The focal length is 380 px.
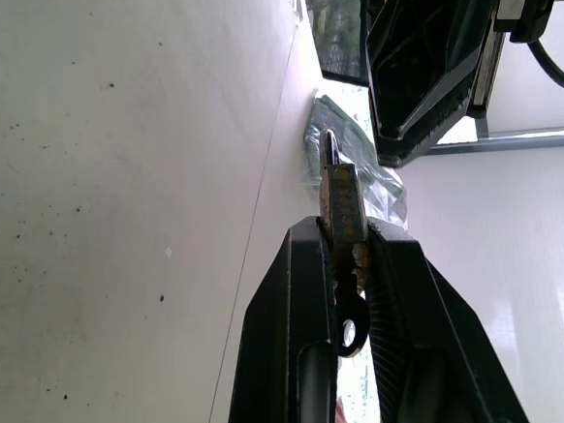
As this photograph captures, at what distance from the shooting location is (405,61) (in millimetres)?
95

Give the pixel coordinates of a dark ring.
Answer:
(354, 327)

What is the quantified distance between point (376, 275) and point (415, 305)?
0.55 inches

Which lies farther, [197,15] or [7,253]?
[197,15]

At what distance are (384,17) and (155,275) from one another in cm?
18.2

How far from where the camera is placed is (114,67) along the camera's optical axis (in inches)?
7.75

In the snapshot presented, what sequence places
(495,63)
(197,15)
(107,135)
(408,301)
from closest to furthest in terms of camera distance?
1. (408,301)
2. (495,63)
3. (107,135)
4. (197,15)

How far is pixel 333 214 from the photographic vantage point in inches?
3.53

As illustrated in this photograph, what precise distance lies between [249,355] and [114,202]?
15.6cm

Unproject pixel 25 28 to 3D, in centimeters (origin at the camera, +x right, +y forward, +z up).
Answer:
(-10.2, 14.7, 7.3)

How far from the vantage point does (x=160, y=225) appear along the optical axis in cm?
22.9

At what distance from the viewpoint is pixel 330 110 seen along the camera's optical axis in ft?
1.834

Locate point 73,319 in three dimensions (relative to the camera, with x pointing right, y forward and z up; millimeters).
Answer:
(-90, 163, -47)

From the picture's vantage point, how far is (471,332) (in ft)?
0.208

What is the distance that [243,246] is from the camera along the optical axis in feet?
1.119

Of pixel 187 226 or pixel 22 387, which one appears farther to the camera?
pixel 187 226

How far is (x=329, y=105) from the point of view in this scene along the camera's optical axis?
0.559m

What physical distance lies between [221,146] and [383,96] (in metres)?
0.231
